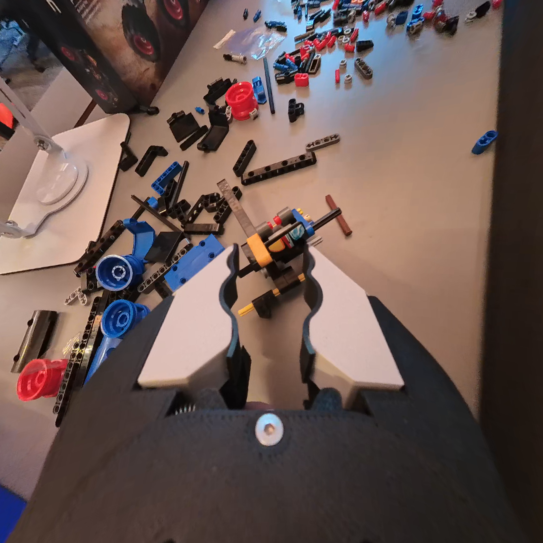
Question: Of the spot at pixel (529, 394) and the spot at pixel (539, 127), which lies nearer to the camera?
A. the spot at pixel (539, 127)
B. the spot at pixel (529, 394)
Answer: B

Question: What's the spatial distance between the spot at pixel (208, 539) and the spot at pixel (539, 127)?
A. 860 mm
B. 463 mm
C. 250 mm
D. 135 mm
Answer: C

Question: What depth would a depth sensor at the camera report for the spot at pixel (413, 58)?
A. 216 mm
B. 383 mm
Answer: A

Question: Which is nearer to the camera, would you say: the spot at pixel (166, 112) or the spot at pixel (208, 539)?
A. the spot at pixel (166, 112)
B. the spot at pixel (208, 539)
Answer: B

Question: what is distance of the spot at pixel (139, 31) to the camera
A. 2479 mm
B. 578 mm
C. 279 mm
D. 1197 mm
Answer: C

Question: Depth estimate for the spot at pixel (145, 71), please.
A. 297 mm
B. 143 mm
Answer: A

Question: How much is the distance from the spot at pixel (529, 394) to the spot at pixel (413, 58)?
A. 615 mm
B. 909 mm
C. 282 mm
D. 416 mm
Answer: C

